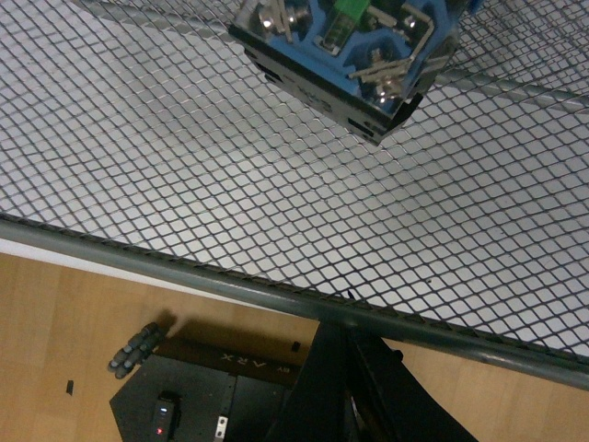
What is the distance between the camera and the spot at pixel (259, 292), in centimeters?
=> 8.6 centimeters.
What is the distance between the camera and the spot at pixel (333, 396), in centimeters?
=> 6.6 centimeters.
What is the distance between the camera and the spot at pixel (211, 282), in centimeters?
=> 8.5 centimeters.
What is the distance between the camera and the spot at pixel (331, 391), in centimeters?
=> 6.7 centimeters.
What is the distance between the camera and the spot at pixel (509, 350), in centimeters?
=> 8.0 centimeters.
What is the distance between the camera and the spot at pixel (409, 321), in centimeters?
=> 8.4 centimeters.
